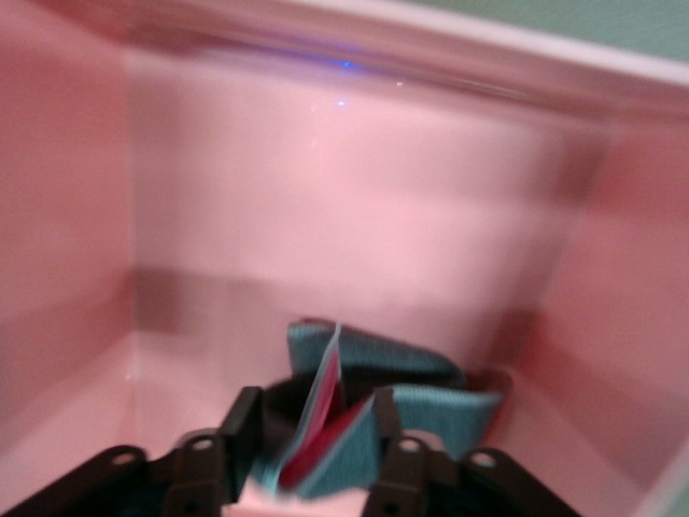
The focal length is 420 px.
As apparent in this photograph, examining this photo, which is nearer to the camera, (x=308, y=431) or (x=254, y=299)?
(x=308, y=431)

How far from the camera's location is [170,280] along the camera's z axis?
8.80 inches

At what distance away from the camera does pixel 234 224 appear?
211 mm

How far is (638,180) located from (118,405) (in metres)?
0.29

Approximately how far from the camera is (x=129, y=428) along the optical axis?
0.836ft

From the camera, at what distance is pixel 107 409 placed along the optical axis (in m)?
0.23

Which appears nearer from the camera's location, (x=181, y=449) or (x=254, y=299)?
(x=181, y=449)

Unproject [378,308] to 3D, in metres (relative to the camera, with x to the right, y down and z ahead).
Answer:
(0.017, 0.027, 0.231)

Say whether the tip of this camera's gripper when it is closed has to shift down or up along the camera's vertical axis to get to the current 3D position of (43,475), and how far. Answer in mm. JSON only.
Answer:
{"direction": "down", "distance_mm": 35}

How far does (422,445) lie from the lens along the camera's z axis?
11.6 centimetres

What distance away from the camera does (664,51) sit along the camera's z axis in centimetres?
17.6

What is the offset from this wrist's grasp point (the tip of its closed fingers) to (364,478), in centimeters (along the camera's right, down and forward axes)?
(1.8, 3.5, 1.7)

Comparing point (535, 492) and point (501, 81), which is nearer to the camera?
point (535, 492)

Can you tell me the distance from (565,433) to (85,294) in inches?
9.14

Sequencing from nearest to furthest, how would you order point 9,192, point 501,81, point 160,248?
point 9,192 → point 501,81 → point 160,248

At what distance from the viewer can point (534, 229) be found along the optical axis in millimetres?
212

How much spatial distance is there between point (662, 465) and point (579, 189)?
0.12m

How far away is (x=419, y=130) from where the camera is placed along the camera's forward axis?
7.54 inches

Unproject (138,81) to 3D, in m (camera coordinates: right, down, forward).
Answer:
(-0.093, -0.079, 0.183)

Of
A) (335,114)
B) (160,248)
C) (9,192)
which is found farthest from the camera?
(160,248)

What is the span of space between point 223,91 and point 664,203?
19.0cm

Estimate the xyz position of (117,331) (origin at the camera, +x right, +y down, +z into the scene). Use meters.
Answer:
(-0.122, 0.038, 0.221)

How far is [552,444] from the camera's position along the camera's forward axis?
7.98 inches

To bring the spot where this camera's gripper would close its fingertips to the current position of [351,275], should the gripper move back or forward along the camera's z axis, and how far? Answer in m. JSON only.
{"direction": "forward", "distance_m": 0.058}

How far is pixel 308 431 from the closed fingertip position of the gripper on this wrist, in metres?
0.01

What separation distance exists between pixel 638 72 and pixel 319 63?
11.8 cm
